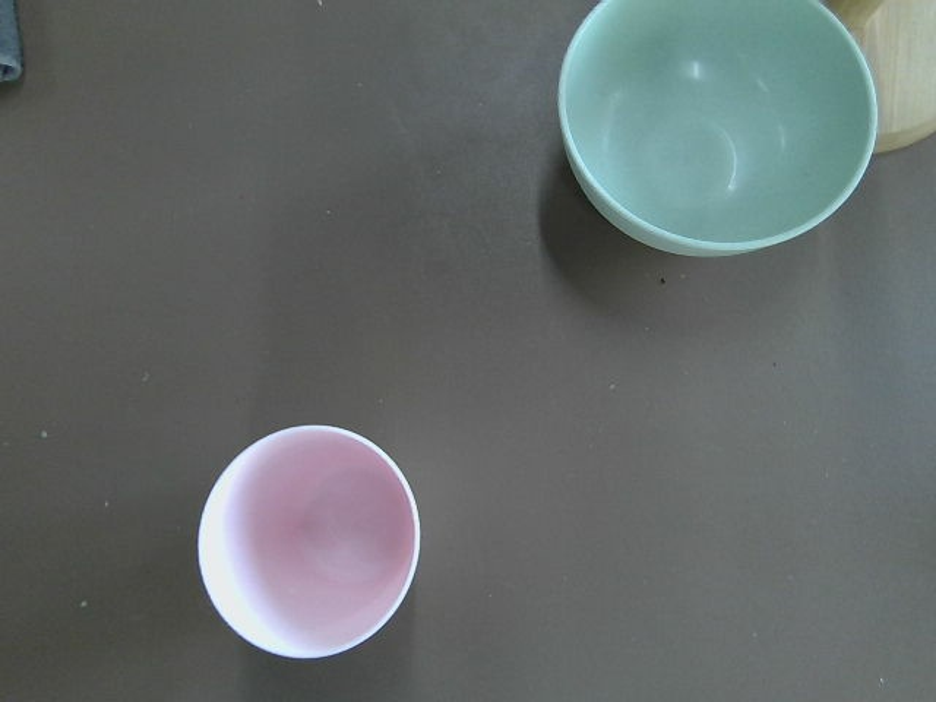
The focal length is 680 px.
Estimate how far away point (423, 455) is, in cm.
31.8
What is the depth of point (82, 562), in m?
0.31
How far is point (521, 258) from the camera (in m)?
0.33
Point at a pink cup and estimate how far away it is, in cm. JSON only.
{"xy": [310, 519], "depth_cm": 31.2}
